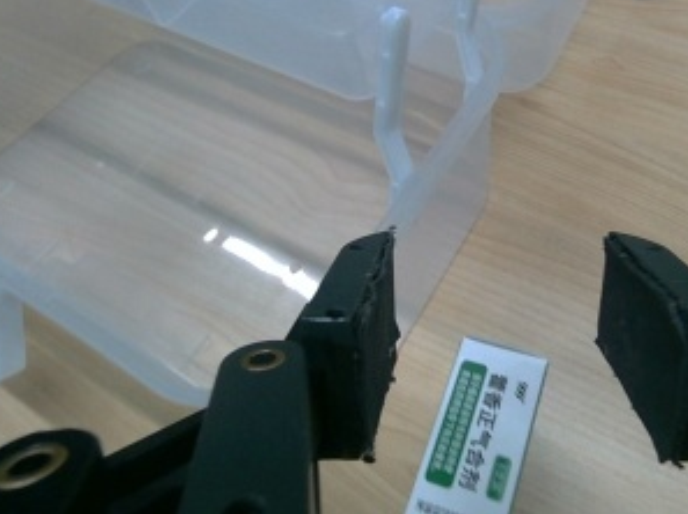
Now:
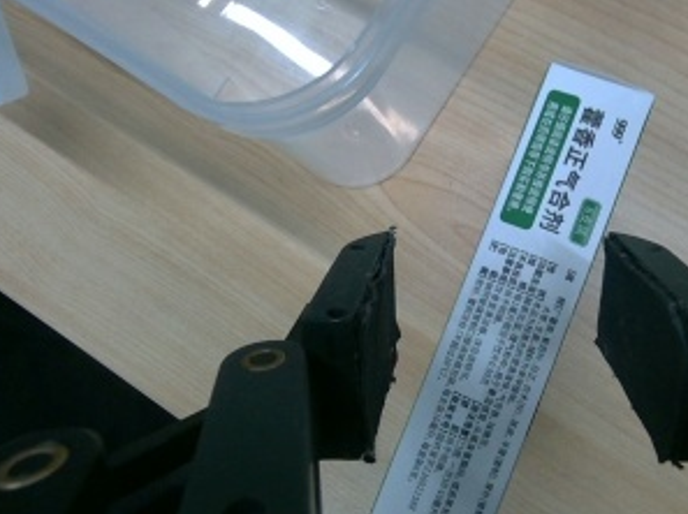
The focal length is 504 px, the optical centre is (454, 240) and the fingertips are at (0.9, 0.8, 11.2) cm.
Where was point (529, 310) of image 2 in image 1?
out of view
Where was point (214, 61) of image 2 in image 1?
[194, 320]
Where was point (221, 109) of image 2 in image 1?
[187, 391]
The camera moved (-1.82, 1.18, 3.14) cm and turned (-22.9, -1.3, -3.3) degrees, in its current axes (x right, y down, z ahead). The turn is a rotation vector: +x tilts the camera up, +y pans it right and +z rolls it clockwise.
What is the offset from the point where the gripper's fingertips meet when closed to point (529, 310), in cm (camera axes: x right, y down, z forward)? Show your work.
Same point in image 1: out of view, so can't triangulate
Depth ≈ 12.4 cm
Right of the camera = (x − centre x) × depth / focal length = (529 − 454) × 12.4 / 504 = 1.8 cm
Down from the camera = (y − centre y) × depth / focal length = (310 − 240) × 12.4 / 504 = 1.7 cm
Offset = (right, down, depth) − fingertips = (1.8, 1.7, 12.4) − (0.9, 0.8, 11.2) = (0.9, 0.9, 1.2) cm
Would the fingertips close on that exact spot? maybe
